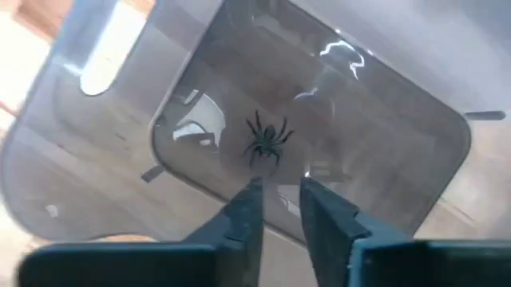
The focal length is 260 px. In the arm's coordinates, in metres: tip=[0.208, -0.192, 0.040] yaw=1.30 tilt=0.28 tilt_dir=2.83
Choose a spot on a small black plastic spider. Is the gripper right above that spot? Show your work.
Small black plastic spider: pixel (265, 146)
Going straight down, the gripper lands at: (276, 168)
Gap right in the picture ≈ -0.007 m
Gap up in the picture ≈ 0.013 m
Picture right, in the arm's axes = (cos(yaw), sin(yaw)) = (cos(1.30), sin(1.30)) = (0.267, 0.964)
Picture up, in the arm's axes = (-sin(yaw), cos(yaw)) = (-0.964, 0.267)
Move = gap right × picture right + gap up × picture up = -0.007 × (0.267, 0.964) + 0.013 × (-0.964, 0.267) = (-0.014, -0.003) m
Goal = tip + move = (0.208, -0.192) + (-0.014, -0.003) = (0.194, -0.195) m
Distance to move = √((-0.014)² + (-0.003)²) = 0.014 m
Lined up (within 0.02 m)? 0.014 < 0.02, so yes
